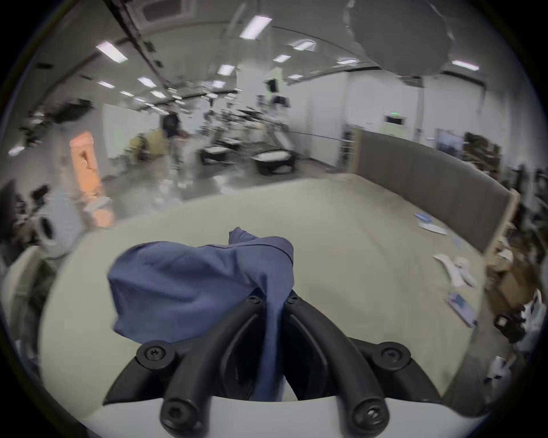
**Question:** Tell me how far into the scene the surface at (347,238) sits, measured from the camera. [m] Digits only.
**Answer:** 0.514

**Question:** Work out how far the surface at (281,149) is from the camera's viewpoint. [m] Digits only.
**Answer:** 2.507

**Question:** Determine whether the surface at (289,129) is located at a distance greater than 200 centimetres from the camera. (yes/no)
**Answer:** yes

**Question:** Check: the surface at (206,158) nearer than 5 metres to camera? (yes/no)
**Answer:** yes

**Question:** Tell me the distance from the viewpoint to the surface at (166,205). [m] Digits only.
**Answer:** 1.887

